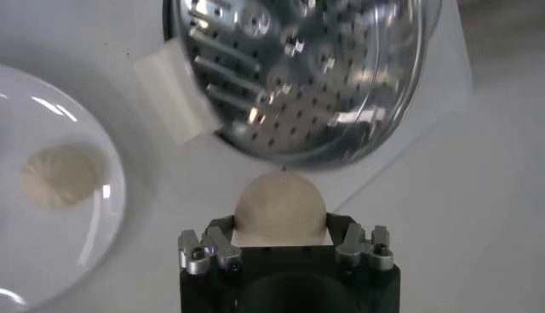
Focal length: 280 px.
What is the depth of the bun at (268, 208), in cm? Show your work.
Actual span ≈ 7.6 cm
Opposite edges: (236, 208), (325, 208)
Span in the image = 325 - 236 = 89 px
Depth = focal length · actual span / span in the image = 280 · 7.6 / 89 = 23.9 cm
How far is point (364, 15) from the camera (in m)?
0.353
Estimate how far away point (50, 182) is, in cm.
35.8
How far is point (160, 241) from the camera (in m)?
0.439
